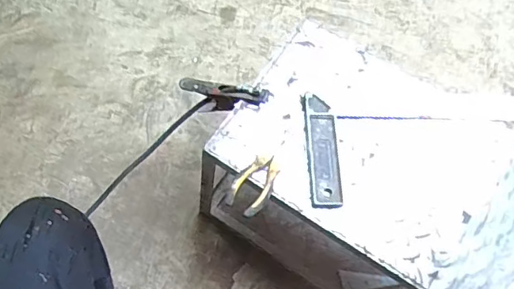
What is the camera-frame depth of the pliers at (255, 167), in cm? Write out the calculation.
Edges: (280, 154), (243, 213)
Physical size across the line of sight ≈ 9.9 cm
Apparent size = sqrt((280 - 243)^2 + (213 - 154)^2) = 70 px
Focal length ≈ 510 px
Depth = focal length * physical size / apparent size = 510 * 9.9 / 70 = 72.1 cm
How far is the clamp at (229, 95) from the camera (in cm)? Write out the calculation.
Edges: (178, 86), (267, 100)
Physical size across the line of sight ≈ 14.8 cm
Apparent size = sqrt((267 - 178)^2 + (100 - 86)^2) = 90 px
Depth = focal length * physical size / apparent size = 510 * 14.8 / 90 = 83.9 cm
